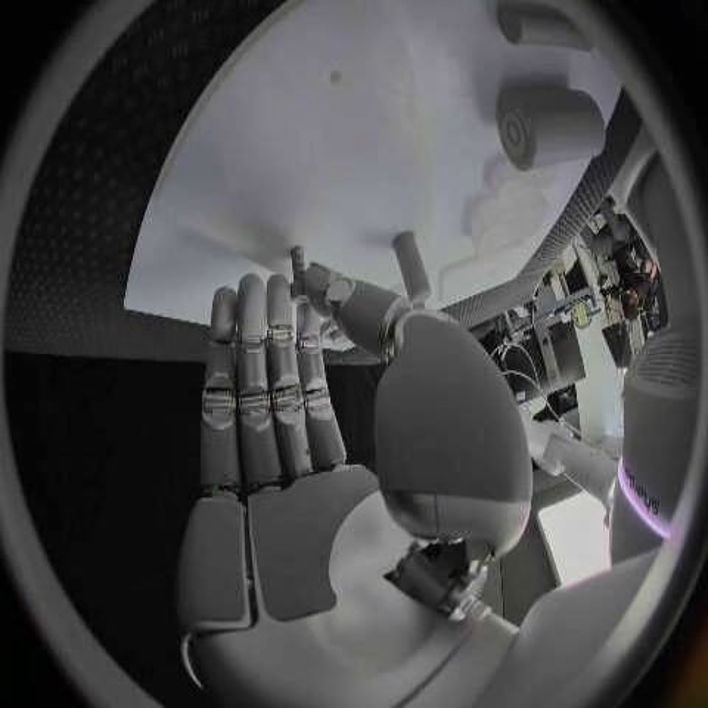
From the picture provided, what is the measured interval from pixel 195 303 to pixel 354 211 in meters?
0.140

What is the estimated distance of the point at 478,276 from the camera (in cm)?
24.0

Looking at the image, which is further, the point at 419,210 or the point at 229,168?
the point at 419,210

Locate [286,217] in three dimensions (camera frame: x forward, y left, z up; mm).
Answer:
(95, 34, 59)

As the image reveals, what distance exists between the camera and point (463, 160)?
0.271 ft

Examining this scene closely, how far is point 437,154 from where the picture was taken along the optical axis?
0.260 ft

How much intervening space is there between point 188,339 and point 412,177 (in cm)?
26.6

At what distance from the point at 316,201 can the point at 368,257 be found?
6.7 centimetres

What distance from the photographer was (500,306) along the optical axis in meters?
0.484

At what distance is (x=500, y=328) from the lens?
3.926ft

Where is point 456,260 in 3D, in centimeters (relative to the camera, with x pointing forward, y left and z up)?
(19.0, -11.8, 8.2)

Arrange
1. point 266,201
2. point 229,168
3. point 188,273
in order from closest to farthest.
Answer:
point 229,168 → point 266,201 → point 188,273

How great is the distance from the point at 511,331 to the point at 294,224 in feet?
4.331

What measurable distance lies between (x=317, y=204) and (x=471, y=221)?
0.129 meters

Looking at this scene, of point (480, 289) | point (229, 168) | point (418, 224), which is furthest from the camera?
point (480, 289)

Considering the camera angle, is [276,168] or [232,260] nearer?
[276,168]

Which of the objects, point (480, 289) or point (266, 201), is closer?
point (266, 201)

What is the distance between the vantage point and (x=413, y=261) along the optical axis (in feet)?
0.386

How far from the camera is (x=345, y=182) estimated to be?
8.6 cm

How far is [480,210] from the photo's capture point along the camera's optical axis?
0.401ft

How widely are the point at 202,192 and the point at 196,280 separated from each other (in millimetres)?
67

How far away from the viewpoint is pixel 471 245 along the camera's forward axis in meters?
0.167

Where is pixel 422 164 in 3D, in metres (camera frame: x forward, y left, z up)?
(0.084, -0.040, 0.082)
